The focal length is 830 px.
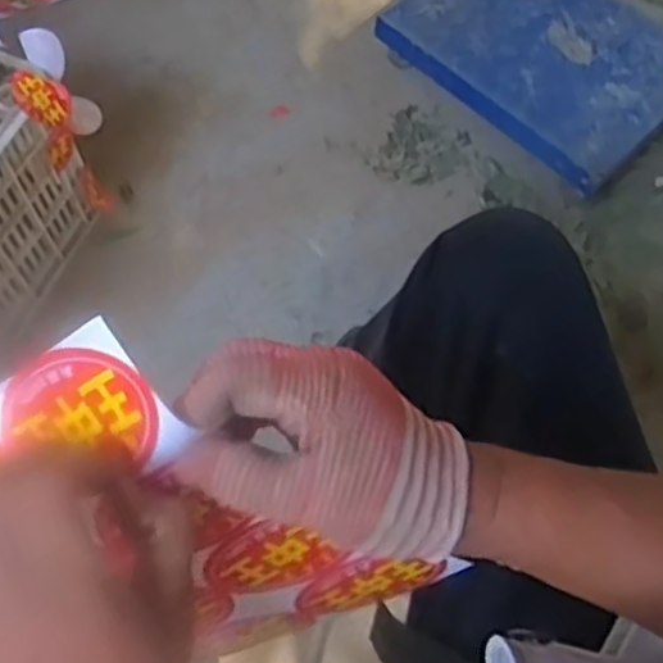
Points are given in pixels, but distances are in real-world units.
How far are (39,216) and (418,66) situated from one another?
0.58 m

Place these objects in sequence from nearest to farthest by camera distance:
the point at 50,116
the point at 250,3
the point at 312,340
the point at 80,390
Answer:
1. the point at 80,390
2. the point at 50,116
3. the point at 312,340
4. the point at 250,3

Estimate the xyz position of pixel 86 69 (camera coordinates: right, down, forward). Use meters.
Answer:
(-0.374, -0.399, 1.208)

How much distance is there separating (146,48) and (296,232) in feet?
1.31

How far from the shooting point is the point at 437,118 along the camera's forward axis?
3.970 feet

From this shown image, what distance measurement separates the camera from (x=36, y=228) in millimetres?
1012

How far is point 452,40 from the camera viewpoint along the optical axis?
1.16m

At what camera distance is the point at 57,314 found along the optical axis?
1064 millimetres

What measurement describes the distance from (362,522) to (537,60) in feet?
3.17

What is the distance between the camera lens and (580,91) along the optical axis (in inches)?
44.26

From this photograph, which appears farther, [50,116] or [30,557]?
[50,116]

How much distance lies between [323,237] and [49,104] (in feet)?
1.32

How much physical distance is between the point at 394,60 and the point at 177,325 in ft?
1.73

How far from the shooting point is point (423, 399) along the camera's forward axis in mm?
579

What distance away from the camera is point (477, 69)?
3.720 feet

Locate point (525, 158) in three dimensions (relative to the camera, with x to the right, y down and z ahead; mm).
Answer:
(272, -245, 1151)

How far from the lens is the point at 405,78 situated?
1.23 m

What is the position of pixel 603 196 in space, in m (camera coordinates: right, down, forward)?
(0.376, -0.190, 1.148)

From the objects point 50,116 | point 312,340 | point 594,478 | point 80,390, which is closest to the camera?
point 80,390

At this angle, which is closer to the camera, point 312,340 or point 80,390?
point 80,390

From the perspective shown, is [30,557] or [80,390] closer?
[30,557]

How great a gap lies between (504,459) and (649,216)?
34.88 inches

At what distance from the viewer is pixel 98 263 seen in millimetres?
1102
